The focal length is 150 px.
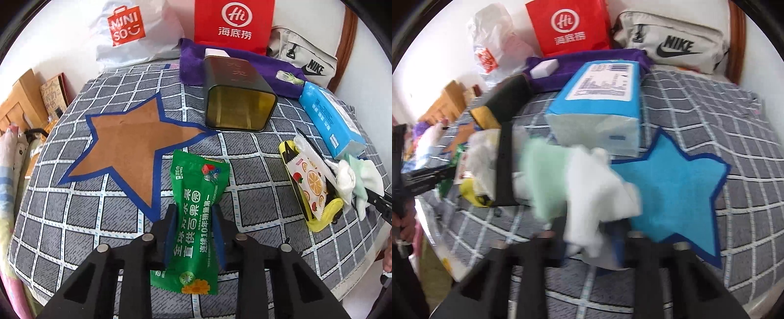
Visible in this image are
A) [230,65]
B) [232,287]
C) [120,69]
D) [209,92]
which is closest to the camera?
[232,287]

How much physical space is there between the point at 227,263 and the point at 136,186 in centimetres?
10.4

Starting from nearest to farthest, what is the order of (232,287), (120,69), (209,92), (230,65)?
(232,287)
(209,92)
(230,65)
(120,69)

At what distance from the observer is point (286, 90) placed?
0.746 ft

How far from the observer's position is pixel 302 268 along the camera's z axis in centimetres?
4.6

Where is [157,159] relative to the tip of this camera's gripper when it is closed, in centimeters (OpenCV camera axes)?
(-3.6, -4.6, 2.0)

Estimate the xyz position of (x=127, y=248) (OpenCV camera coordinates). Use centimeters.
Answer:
(-3.7, 4.4, 7.1)

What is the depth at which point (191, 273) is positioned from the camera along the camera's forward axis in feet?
0.310

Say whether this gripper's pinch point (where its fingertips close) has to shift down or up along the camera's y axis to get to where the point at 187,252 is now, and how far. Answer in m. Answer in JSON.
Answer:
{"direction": "down", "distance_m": 0.027}

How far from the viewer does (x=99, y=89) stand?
232 millimetres

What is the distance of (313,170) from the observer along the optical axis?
0.120 meters

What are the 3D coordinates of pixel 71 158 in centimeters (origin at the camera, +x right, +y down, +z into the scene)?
(-15.5, -1.5, 14.4)

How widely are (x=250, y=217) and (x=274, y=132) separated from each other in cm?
13.1

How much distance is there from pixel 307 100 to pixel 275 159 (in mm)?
192

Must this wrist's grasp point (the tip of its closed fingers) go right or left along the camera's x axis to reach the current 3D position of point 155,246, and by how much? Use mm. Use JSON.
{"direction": "left", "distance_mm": 20}

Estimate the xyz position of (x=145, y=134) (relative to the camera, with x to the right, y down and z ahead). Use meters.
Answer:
(-0.058, -0.042, 0.168)

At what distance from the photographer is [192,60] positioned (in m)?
0.201

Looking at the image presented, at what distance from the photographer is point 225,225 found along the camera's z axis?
9.2cm

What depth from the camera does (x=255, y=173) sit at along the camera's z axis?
146 millimetres

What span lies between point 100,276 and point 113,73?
1.275 feet

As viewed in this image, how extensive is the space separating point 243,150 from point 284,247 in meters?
0.118

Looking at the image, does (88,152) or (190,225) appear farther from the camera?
(88,152)

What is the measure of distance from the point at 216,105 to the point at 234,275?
0.539 feet

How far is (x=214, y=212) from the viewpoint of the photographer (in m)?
0.110

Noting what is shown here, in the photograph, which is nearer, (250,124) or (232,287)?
(232,287)

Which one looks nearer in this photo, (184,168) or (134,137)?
(184,168)

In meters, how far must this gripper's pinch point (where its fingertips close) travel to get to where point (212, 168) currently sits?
0.041
